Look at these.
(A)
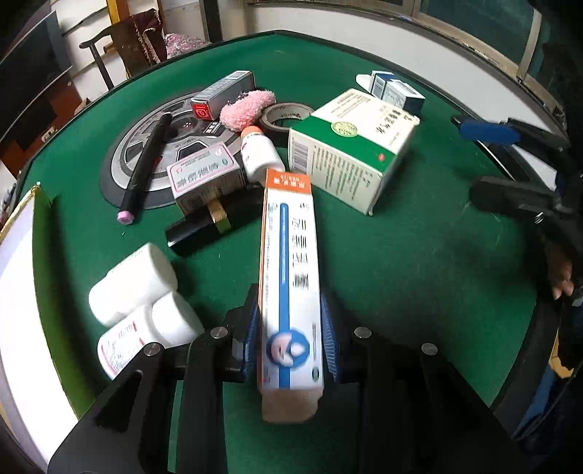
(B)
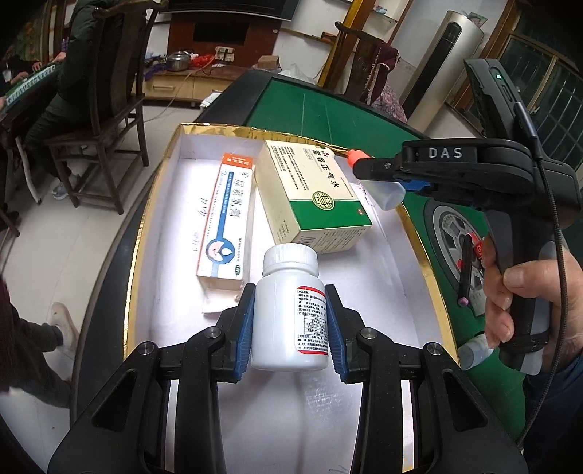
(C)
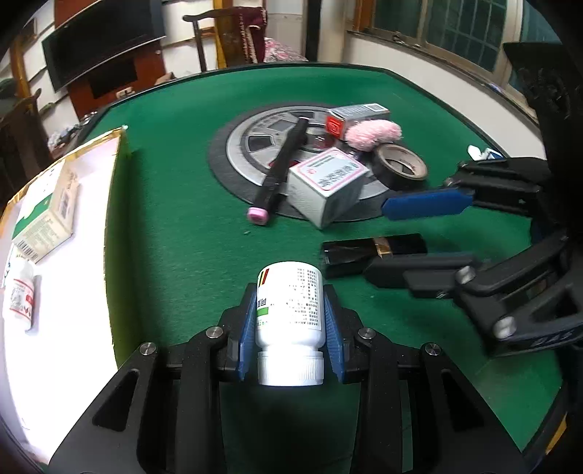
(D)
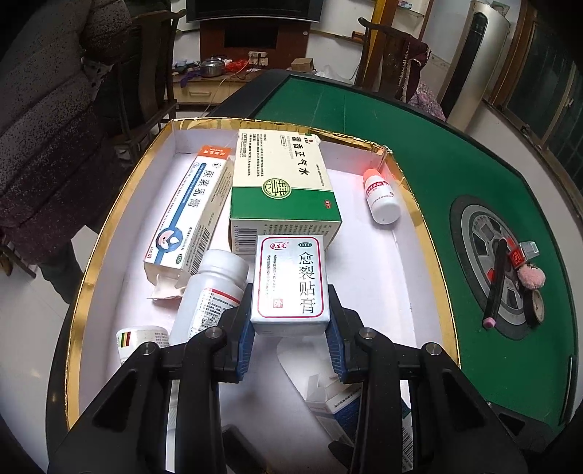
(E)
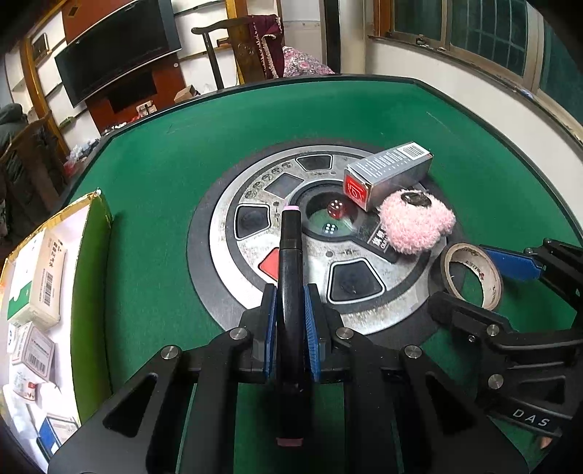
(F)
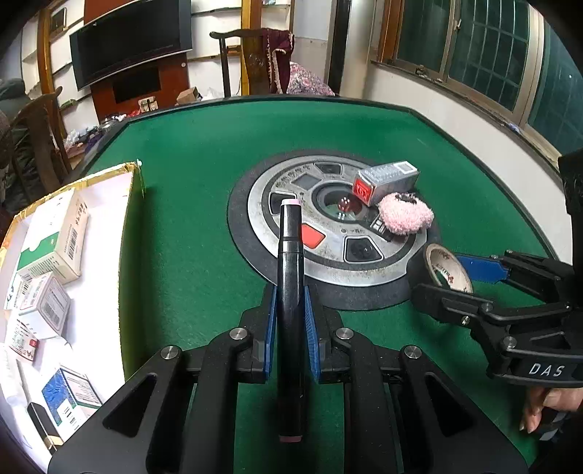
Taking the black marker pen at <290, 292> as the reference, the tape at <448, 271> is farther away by 28 millimeters.
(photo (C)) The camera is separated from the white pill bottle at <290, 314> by 95 millimeters.
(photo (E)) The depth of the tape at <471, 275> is 127 millimeters.
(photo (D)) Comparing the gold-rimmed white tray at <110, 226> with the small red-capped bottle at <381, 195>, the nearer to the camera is the gold-rimmed white tray.
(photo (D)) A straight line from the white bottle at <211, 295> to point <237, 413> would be 77 millimeters long.
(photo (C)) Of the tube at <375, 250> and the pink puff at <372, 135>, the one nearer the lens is the tube.
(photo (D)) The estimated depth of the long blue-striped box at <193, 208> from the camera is 152 millimeters.
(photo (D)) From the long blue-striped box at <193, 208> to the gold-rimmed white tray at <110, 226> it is 64 millimeters.
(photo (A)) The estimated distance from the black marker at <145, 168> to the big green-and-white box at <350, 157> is 179 millimeters.
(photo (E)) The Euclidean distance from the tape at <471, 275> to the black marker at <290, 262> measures 138 millimeters.
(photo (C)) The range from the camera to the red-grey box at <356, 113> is 217 millimeters.
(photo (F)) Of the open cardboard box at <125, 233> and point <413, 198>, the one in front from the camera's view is the open cardboard box at <125, 233>.
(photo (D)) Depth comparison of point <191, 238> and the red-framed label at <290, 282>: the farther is point <191, 238>.
